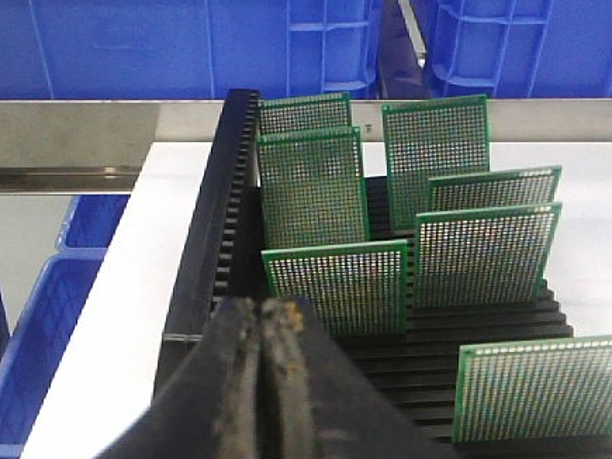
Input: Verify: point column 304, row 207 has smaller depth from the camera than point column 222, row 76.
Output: yes
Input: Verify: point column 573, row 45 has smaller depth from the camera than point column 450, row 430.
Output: no
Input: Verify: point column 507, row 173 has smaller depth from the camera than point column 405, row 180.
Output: yes
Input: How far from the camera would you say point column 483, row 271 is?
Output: approximately 33.9 centimetres
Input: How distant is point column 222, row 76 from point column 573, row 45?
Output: approximately 28.3 centimetres
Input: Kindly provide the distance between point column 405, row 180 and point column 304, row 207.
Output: approximately 6.6 centimetres
